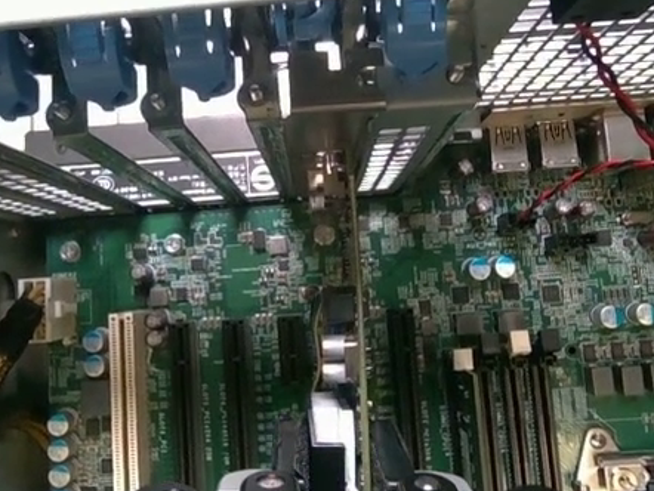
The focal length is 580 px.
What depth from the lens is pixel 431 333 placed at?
22.3 cm

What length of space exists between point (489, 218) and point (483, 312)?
0.04 m

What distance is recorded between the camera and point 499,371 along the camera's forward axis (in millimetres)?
216

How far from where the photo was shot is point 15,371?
20.8cm

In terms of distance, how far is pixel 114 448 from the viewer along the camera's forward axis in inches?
8.15

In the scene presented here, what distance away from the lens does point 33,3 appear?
75 millimetres

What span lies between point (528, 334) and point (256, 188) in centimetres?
11.1

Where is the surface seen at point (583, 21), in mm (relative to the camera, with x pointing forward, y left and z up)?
(101, -44, 39)

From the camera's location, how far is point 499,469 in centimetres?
21.8

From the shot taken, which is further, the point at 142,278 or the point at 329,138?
the point at 142,278

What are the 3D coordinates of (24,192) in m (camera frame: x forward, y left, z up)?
(0.167, 0.090, 0.016)

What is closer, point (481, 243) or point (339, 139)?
point (339, 139)

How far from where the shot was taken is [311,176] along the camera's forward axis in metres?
0.18

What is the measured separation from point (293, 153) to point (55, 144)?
0.06 meters

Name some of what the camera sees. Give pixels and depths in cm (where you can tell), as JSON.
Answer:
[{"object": "gpu", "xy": [338, 348]}, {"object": "motherboard", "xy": [216, 281], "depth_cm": 22.4}]

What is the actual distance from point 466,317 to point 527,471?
0.06 metres

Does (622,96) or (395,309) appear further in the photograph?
(395,309)

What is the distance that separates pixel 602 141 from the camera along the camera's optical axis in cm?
20.4
